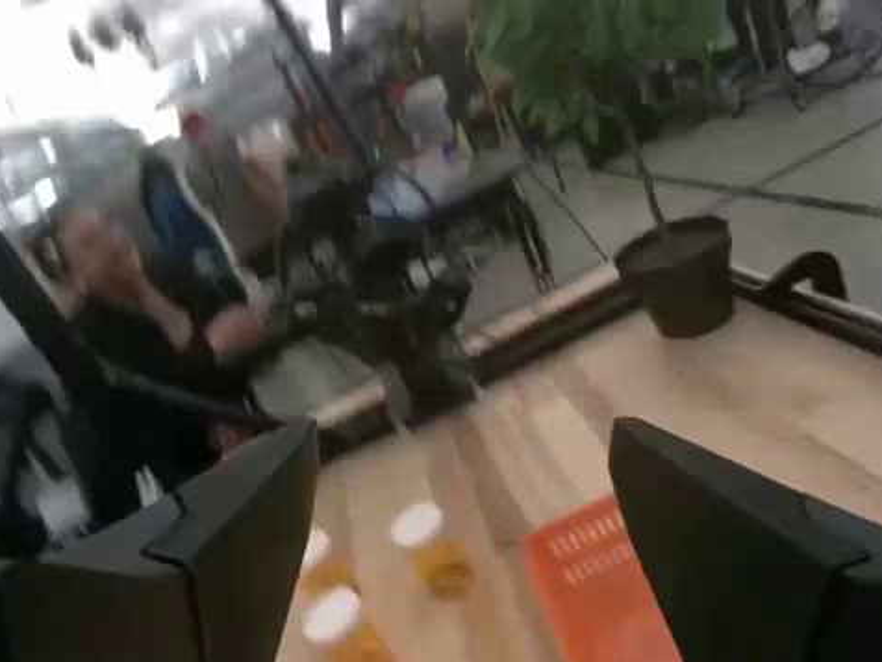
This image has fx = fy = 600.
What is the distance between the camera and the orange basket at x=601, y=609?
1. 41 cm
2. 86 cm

1.

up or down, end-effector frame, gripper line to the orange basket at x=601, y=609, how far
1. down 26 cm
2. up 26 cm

1.

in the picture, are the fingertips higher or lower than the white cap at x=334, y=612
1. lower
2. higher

2.

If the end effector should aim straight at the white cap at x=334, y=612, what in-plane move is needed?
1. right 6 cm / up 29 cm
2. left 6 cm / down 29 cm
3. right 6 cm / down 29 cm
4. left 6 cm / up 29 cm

2.

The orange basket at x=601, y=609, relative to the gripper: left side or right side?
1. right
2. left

1.

